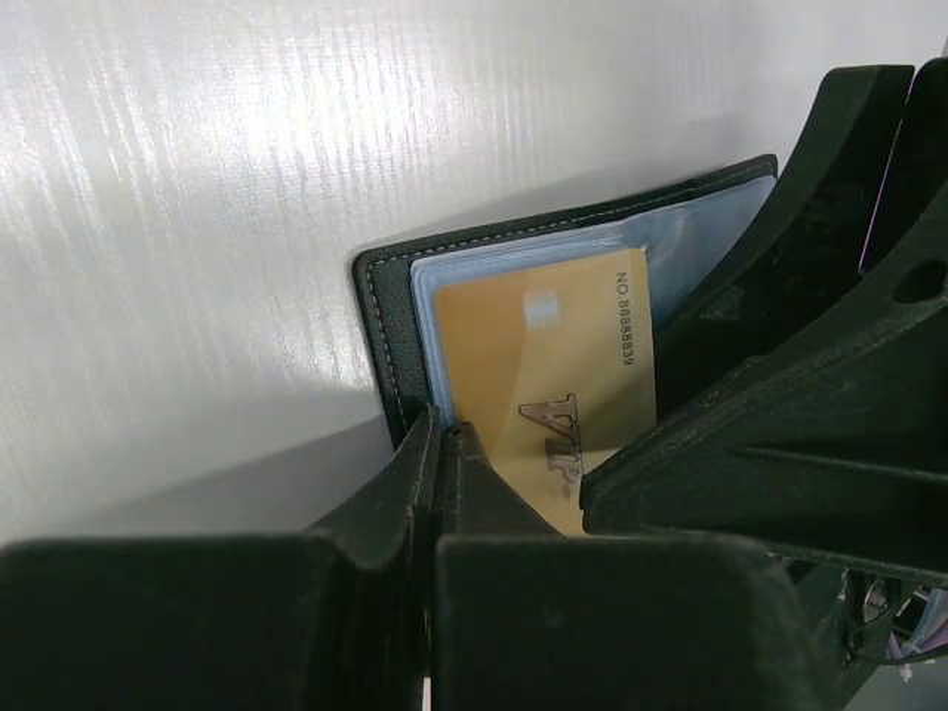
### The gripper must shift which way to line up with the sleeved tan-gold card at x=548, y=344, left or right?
right

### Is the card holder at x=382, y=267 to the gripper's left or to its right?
left

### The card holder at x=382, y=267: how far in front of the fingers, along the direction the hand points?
roughly 24 mm

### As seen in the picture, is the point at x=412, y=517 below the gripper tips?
yes

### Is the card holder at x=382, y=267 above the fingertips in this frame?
yes

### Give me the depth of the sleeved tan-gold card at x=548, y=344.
roughly 151 mm

